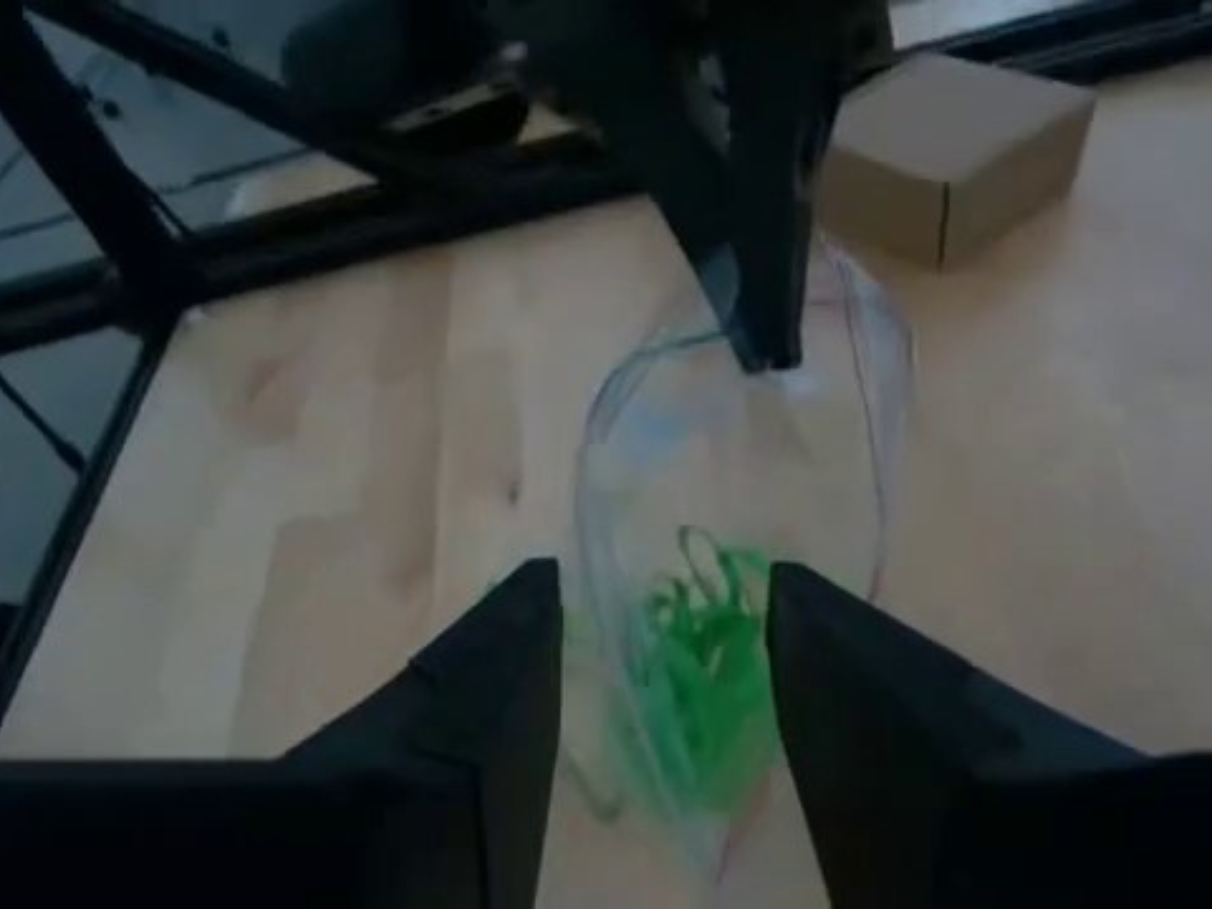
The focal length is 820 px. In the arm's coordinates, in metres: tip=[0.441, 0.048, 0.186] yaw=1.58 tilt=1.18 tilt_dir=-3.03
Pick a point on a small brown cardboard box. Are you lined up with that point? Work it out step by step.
Small brown cardboard box: at (953, 152)
Spot straight below the gripper: below the image
Offset right in the image: about 0.148 m
Offset up in the image: about 0.330 m
Image right, in the arm's axes = (cos(yaw), sin(yaw)) = (cos(1.58), sin(1.58)) = (-0.009, 1.000)
Image up, in the arm's axes = (-sin(yaw), cos(yaw)) = (-1.000, -0.009)
Move = offset right * image right + offset up * image up = 0.148 * (-0.009, 1.000) + 0.330 * (-1.000, -0.009) = (-0.331, 0.145) m
New position = tip + move = (0.441, 0.048) + (-0.331, 0.145) = (0.110, 0.193) m
Length of the move = sqrt((-0.331)^2 + 0.145^2) = 0.361 m
Lined up (within 0.02 m)? 0.361 >= 0.02, so no
